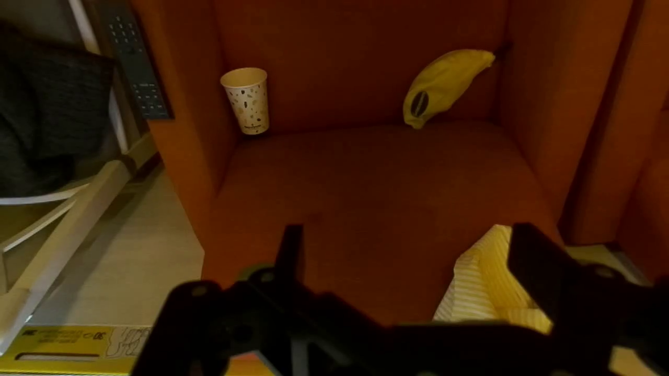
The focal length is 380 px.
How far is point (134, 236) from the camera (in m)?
0.868
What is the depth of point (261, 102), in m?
0.748
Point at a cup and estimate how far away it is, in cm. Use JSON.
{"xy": [251, 107], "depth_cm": 74.0}
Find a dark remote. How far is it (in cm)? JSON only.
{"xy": [136, 62], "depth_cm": 55.1}
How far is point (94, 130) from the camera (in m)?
0.819
